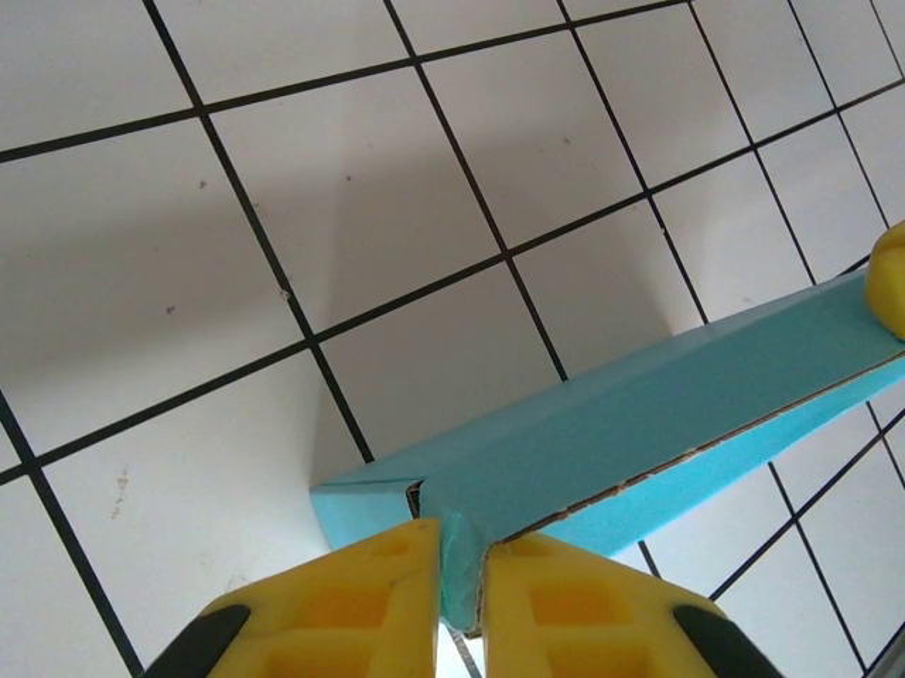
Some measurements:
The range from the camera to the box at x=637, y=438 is 4 in.
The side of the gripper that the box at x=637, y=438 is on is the right.
